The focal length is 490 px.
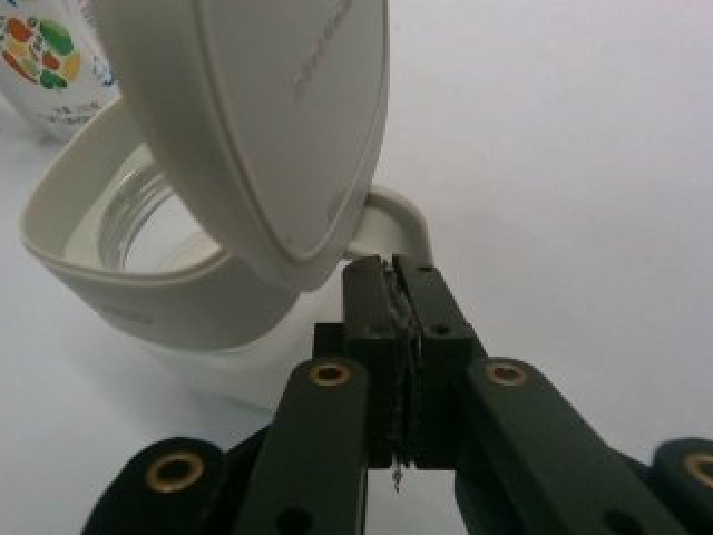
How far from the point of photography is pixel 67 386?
218mm

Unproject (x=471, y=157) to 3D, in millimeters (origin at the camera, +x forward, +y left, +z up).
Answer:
(257, -60, 58)

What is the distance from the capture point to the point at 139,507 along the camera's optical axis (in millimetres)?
50

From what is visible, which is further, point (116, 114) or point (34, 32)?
point (34, 32)

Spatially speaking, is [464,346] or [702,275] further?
[702,275]

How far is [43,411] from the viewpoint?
21.3cm

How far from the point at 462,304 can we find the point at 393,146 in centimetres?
10.7

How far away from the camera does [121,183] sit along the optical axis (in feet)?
0.546

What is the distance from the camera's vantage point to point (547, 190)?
9.31 inches

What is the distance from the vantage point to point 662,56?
0.275 meters

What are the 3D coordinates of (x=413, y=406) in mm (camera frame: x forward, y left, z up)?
(80, -9, -23)

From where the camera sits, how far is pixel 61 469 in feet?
0.645

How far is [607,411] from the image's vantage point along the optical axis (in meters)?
0.176

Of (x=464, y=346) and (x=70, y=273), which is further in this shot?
(x=70, y=273)

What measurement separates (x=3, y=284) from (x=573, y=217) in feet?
0.980

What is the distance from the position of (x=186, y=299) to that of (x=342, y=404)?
0.214ft

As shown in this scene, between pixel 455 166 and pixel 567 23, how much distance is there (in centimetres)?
13.9
